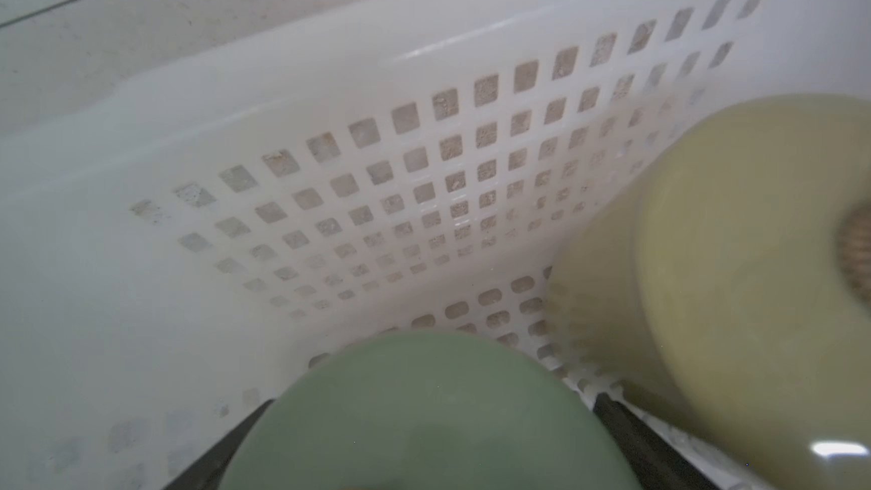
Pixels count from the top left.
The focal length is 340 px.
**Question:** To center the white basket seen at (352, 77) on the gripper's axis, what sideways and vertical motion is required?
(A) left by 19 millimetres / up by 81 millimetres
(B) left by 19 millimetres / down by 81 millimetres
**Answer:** A

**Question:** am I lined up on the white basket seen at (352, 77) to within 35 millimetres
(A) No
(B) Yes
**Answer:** A

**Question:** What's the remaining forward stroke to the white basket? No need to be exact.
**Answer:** 11 millimetres

